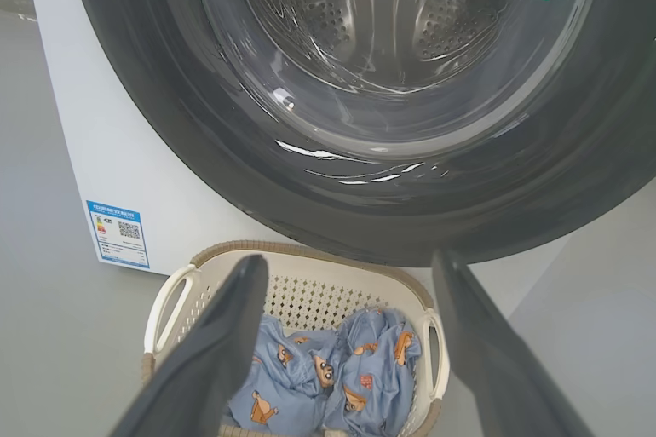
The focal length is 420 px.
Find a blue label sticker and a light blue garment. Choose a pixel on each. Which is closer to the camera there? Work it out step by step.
Blue label sticker: at (117, 222), depth ≈ 52.8 cm
Light blue garment: at (371, 399), depth ≈ 44.4 cm
Comparison: 44.4 < 52.8
Closer to the camera: light blue garment
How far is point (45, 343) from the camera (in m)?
0.499
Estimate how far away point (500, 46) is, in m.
0.382
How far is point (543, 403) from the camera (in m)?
0.067
